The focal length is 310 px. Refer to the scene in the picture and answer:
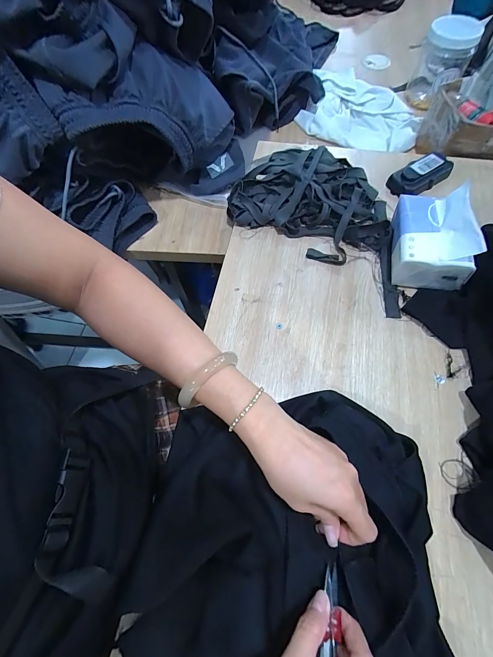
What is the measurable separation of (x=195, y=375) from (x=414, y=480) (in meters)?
0.233

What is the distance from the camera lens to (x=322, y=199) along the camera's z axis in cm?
46.2

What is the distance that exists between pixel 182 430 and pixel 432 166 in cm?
54.3

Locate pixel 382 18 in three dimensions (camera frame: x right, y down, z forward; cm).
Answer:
(35.9, -81.8, 82.1)

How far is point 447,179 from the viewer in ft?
1.681

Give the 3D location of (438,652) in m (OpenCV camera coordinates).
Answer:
(0.160, 0.270, 0.259)

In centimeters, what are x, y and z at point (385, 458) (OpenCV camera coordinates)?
(14.0, 13.0, 31.2)

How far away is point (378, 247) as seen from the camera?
0.458 metres

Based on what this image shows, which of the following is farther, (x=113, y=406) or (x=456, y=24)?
(x=456, y=24)

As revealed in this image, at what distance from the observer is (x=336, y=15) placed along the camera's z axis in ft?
2.811

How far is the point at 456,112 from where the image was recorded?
0.514 metres

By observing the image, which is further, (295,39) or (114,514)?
(295,39)

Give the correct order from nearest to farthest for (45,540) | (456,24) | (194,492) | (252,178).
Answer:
1. (45,540)
2. (194,492)
3. (252,178)
4. (456,24)

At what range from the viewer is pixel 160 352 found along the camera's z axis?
0.281 metres

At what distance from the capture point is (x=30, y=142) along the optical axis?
0.400 metres

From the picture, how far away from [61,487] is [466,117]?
73.8cm

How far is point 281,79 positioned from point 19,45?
1.496 ft

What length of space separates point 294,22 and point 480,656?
107.6 centimetres

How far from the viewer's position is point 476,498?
0.303 metres

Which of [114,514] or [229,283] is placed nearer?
[114,514]

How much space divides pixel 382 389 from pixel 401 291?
145mm

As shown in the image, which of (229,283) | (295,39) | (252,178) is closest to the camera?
(229,283)

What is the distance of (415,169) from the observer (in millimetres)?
499
